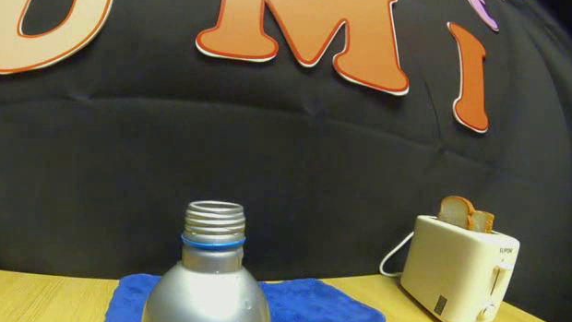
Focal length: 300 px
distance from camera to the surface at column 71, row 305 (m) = 0.233
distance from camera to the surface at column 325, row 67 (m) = 0.442
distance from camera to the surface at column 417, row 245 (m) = 0.493
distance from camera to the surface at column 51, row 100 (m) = 0.297
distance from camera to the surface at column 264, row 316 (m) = 0.106
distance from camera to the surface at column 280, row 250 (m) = 0.439
